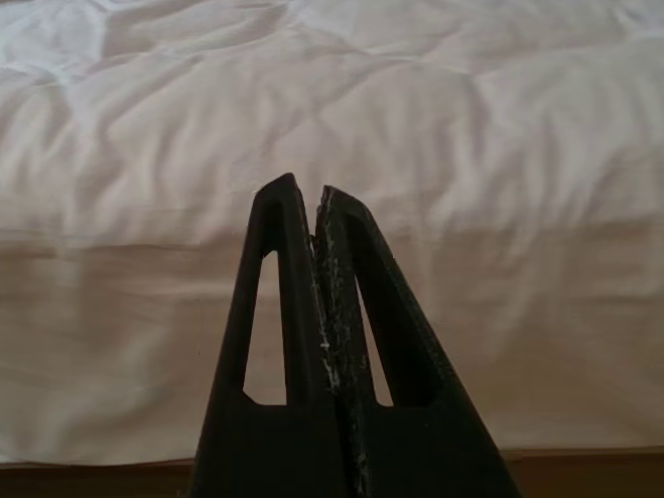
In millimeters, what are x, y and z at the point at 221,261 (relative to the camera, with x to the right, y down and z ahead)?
(-68, 8, 387)

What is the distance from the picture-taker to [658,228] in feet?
1.279

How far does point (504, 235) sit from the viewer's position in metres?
0.386

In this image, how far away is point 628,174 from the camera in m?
0.390

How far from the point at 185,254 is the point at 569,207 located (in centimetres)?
22.3

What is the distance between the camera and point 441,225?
382 mm

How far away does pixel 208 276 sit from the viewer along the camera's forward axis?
1.281 ft

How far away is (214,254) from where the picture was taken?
38.4 centimetres

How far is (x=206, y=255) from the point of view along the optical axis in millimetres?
384

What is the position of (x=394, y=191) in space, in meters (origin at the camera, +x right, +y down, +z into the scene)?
(0.035, -0.034, 0.384)

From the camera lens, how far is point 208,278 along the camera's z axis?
1.284 feet

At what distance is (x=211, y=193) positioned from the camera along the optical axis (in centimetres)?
38.0

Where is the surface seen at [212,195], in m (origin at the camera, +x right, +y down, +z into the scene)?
(-0.072, -0.032, 0.380)
